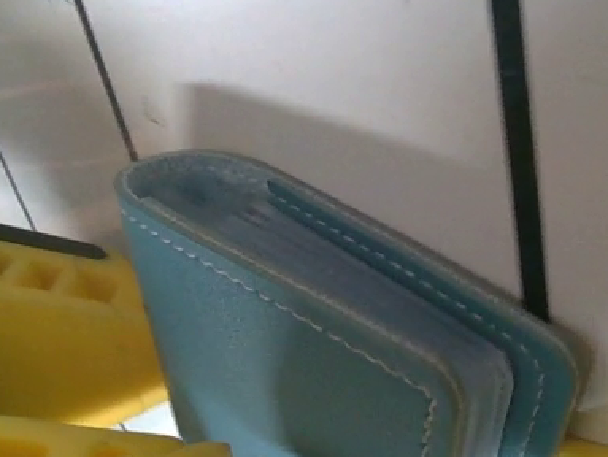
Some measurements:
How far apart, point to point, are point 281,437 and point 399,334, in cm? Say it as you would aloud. three centimetres
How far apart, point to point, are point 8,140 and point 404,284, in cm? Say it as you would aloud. seventeen centimetres
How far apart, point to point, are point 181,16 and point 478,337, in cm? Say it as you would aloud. seven centimetres
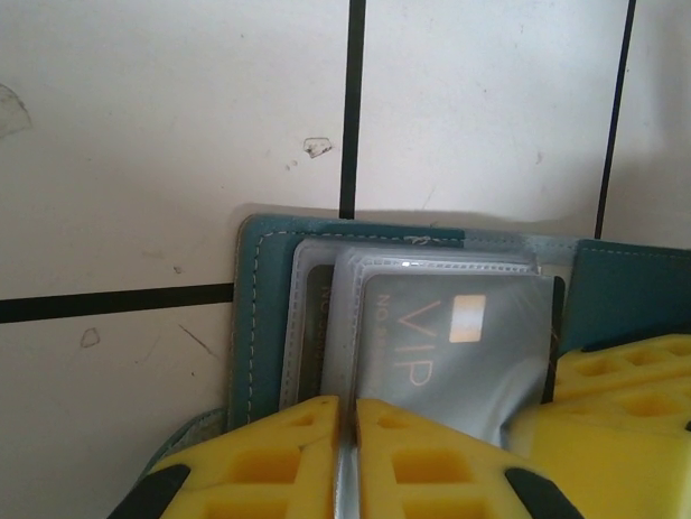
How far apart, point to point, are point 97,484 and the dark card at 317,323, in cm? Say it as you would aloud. five centimetres
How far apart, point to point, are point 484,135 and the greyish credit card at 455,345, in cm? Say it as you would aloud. six centimetres
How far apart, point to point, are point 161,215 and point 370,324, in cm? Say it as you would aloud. five centimetres
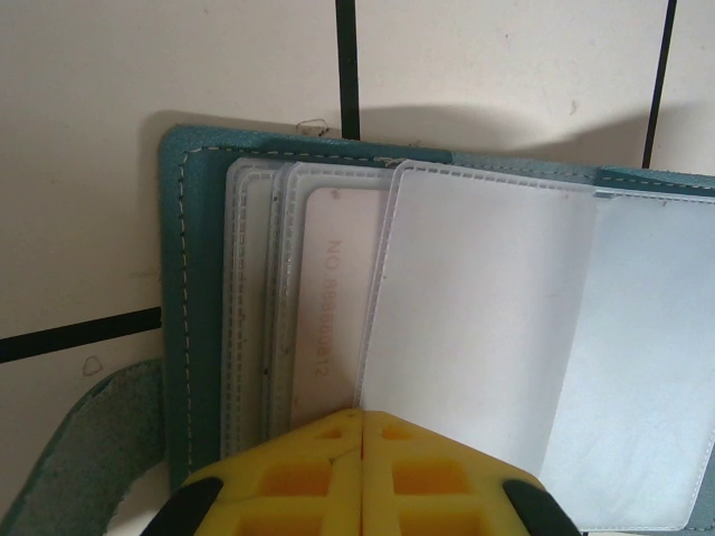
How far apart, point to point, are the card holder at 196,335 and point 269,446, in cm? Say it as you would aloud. two centimetres
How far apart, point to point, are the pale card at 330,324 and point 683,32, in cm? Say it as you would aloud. thirteen centimetres
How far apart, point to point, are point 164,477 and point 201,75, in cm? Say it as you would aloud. eight centimetres
